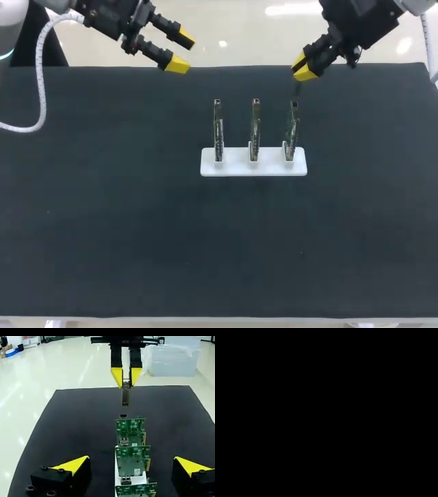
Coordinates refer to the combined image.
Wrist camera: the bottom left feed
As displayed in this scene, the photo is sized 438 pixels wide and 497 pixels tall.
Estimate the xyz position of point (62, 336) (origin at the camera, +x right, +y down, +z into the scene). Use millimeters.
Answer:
(-1822, -2951, 5077)

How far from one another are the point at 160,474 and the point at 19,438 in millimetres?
1742

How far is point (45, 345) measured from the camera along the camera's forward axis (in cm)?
491.1

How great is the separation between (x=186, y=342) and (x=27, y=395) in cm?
273.4

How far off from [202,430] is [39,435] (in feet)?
1.922

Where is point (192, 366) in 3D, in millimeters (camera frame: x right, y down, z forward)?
(1417, -844, 2179)

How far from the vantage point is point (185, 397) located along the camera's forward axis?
624 millimetres

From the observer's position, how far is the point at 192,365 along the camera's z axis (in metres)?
2.171

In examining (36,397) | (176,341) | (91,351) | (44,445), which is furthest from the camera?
(91,351)

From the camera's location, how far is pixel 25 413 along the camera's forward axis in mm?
1979

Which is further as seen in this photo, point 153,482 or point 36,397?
point 36,397

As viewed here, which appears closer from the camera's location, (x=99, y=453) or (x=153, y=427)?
(x=99, y=453)

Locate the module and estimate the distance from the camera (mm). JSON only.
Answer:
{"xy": [125, 397], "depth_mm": 294}

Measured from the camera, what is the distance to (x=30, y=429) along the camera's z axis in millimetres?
1729

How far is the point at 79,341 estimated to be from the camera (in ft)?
15.345

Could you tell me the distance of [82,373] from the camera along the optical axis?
2744 mm

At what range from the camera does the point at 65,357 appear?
11.685 feet

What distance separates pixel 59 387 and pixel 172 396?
2.122m
